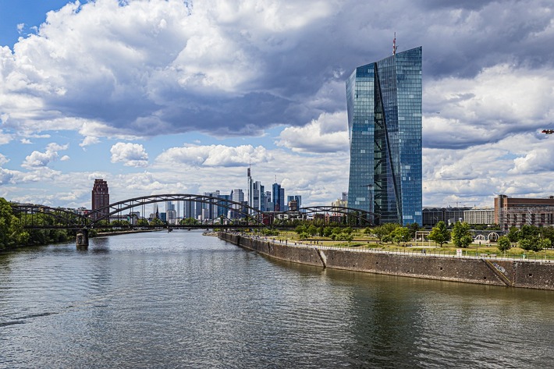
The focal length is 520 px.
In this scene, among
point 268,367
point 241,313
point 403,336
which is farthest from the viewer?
point 241,313

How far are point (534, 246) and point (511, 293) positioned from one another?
72.1 feet

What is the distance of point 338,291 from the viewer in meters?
59.2

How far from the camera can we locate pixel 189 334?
39375 mm

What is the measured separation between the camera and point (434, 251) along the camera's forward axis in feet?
255

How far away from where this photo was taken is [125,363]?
3256 centimetres

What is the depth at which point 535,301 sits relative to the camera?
51781mm

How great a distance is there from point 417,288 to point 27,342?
4172 cm

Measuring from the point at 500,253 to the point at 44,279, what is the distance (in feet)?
197

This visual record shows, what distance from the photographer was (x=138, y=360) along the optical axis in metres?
33.1

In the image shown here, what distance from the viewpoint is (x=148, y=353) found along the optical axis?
3444 cm

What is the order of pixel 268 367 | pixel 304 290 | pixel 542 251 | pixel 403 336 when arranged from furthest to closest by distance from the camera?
pixel 542 251
pixel 304 290
pixel 403 336
pixel 268 367

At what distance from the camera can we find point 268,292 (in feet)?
193

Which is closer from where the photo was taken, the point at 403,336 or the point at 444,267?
the point at 403,336

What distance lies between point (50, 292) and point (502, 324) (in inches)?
1779

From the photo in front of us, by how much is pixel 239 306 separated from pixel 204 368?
18.6 meters

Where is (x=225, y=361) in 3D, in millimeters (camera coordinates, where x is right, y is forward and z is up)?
(-3283, 33000, -11206)

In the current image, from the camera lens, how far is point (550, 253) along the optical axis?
71.2 metres

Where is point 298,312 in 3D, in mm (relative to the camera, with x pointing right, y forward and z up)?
(1928, 46875, -11500)

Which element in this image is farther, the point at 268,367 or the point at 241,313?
the point at 241,313

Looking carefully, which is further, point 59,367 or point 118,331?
point 118,331

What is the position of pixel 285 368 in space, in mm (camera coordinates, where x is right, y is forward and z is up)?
(498, 31703, -11192)

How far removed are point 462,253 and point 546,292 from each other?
53.4 ft
